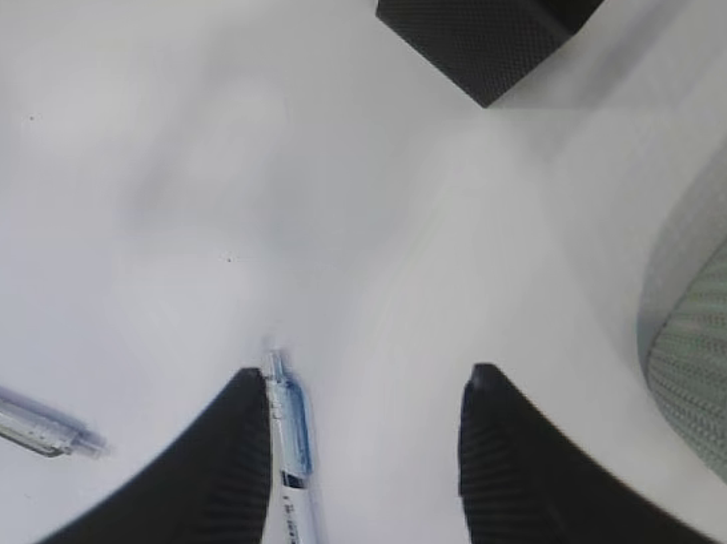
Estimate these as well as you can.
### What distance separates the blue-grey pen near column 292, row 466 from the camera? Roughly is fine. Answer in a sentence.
Relative to the camera, the blue-grey pen near column 292, row 466 sits at a depth of 31 centimetres.

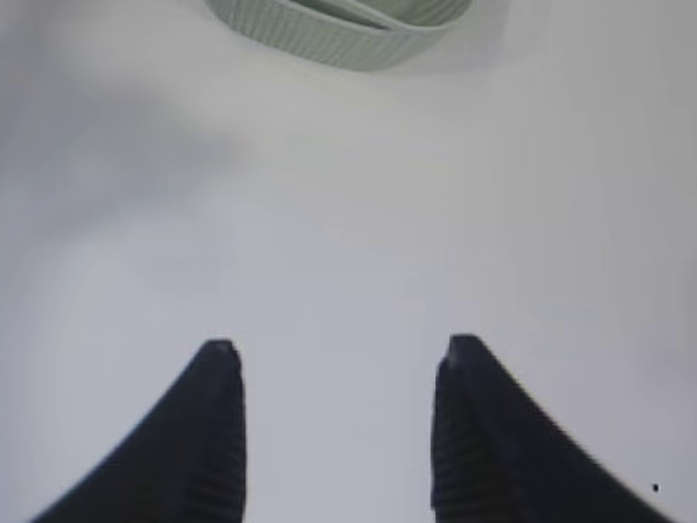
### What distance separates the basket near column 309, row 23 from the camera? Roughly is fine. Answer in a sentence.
Relative to the camera, the basket near column 309, row 23 sits at a depth of 43 centimetres.

